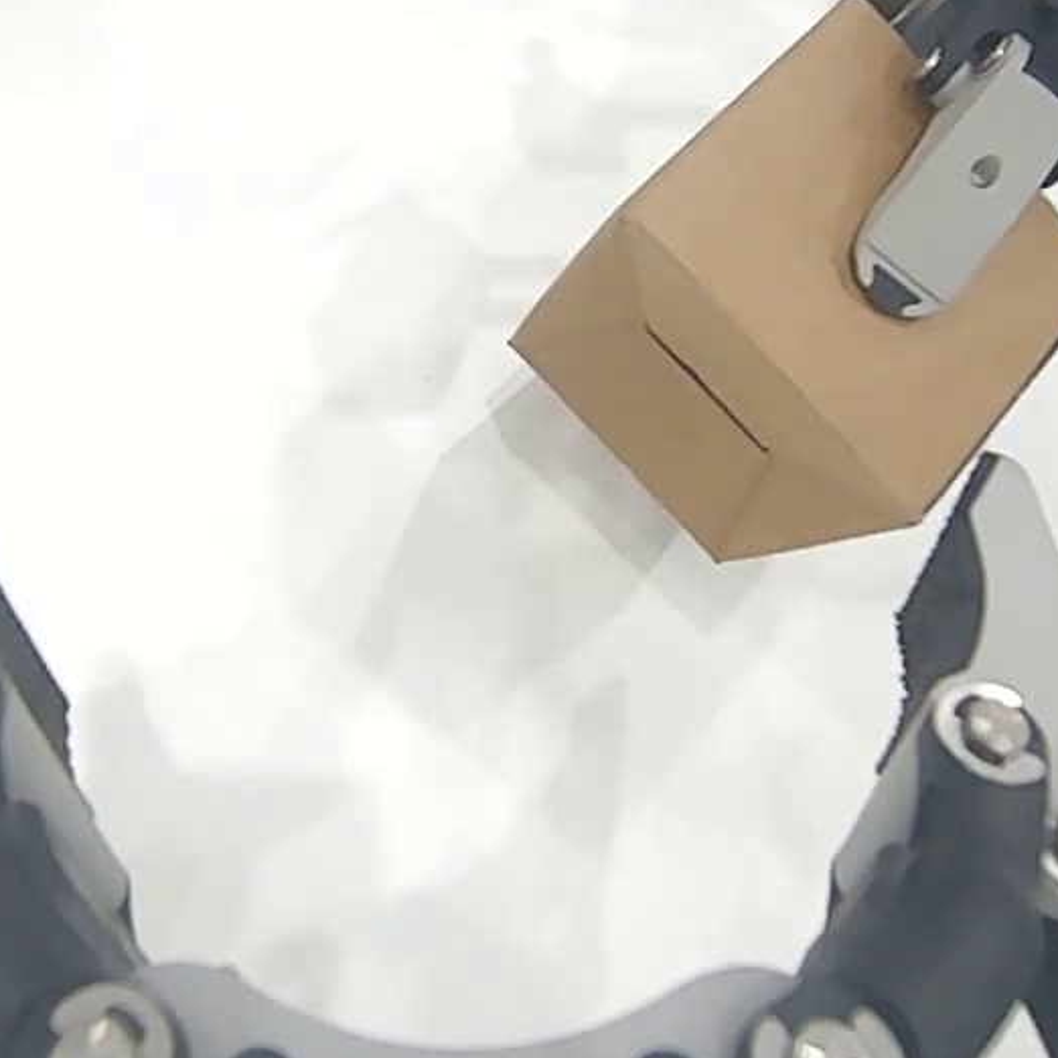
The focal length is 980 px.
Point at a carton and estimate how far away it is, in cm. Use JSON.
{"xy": [742, 361], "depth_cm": 19.3}
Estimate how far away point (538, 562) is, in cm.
26.8
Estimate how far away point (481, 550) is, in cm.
26.4
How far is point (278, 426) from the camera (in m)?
0.26
